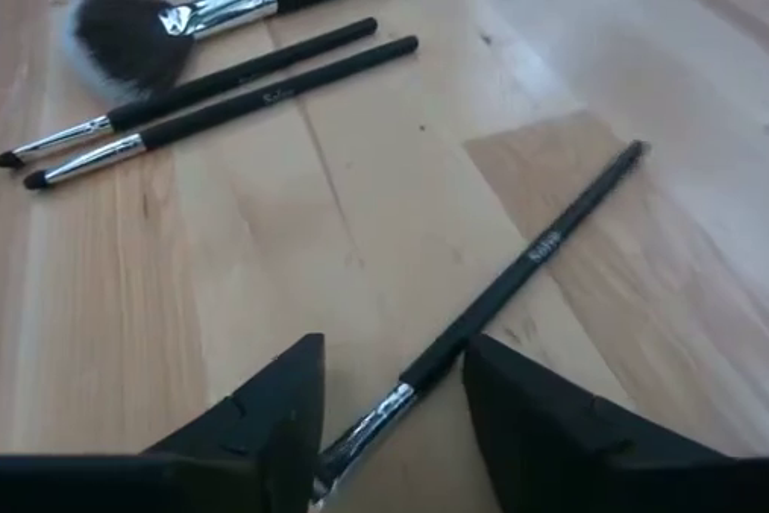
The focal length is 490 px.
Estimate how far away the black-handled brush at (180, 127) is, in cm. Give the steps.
Real span ~ 11.7 cm
Edge pixels: (25, 186), (417, 39)
Apparent span = sqrt((417 - 25)**2 + (186 - 39)**2) = 419 px
Depth = focal length * real span / apparent span = 490 * 11.7 / 419 = 13.7 cm
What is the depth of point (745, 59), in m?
0.136
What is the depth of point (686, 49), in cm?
14.1
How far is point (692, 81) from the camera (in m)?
0.133
